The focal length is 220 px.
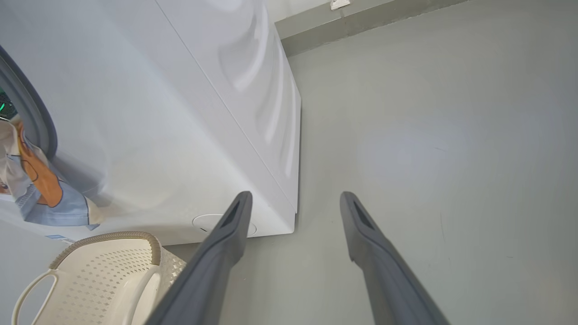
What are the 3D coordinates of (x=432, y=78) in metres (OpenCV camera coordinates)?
(0.336, -0.197, 0.508)

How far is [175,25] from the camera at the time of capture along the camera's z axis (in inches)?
6.83

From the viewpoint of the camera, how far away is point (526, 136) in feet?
1.150

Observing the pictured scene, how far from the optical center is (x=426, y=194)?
0.359 m

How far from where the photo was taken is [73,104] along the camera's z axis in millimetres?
200

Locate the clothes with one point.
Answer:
(41, 189)

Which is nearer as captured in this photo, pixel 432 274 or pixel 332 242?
pixel 432 274

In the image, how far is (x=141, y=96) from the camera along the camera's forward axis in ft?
0.559

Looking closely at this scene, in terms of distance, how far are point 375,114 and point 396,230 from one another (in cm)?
27.6

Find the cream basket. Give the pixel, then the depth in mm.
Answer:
(113, 271), 443 mm

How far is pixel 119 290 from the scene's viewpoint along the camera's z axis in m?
0.451

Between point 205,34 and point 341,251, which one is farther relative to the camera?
point 341,251

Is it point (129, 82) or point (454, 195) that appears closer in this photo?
point (129, 82)

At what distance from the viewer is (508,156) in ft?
1.128

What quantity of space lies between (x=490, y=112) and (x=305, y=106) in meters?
0.401

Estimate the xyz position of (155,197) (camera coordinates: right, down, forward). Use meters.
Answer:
(-0.186, 0.048, 0.297)

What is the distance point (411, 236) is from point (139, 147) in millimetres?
376

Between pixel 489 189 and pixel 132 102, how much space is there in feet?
1.534

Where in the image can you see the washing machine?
[180, 113]

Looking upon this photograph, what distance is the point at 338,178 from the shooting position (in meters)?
0.441
